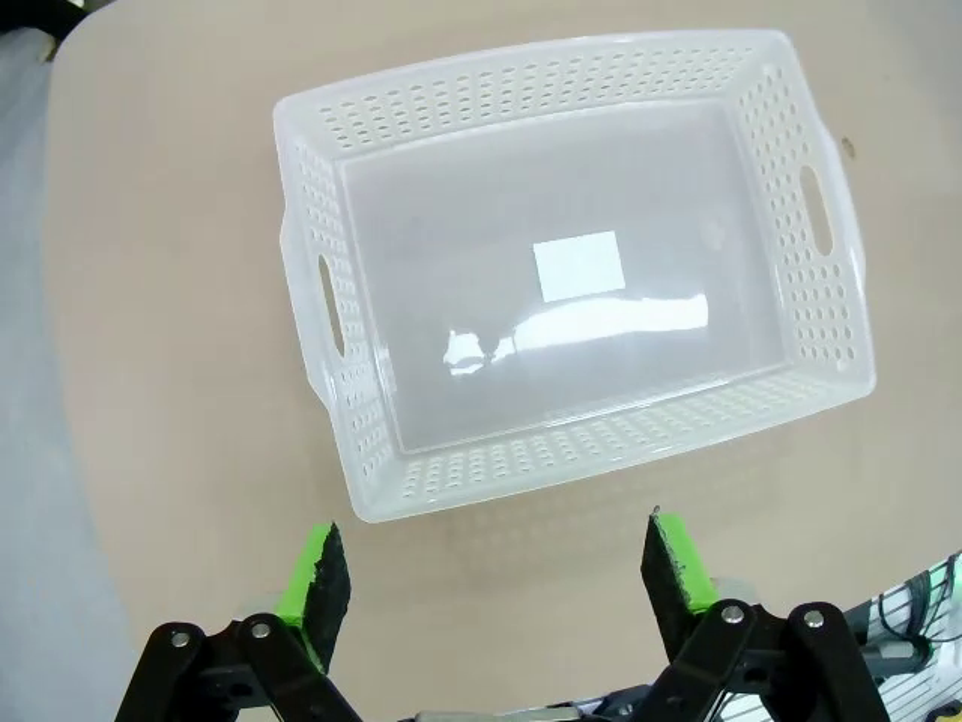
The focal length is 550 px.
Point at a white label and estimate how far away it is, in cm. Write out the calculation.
Location: (579, 269)
Edge pixels: (538, 274), (620, 259)
Size in the image = sqrt((620 - 538)^2 + (274 - 259)^2) = 83 px
True size ≈ 5.1 cm
Distance = focal length * true size / size in the image = 550 * 5.1 / 83 = 33.8 cm
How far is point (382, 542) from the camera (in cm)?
32.6
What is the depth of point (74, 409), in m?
0.320
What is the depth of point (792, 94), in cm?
24.4
